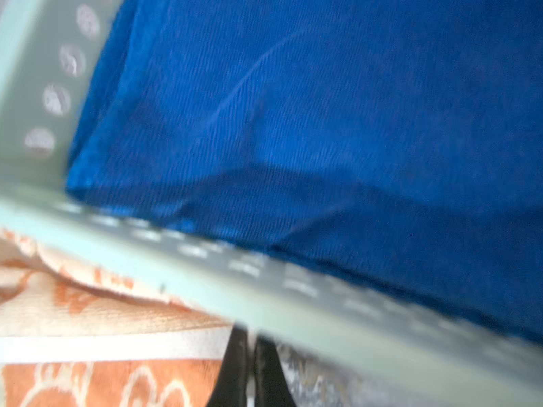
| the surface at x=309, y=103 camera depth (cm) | 8.1 |
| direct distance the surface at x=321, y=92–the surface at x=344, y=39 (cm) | 1.8 |
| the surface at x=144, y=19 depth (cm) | 8.1 |
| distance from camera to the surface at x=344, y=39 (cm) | 8.0 |
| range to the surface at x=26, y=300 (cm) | 9.3 |
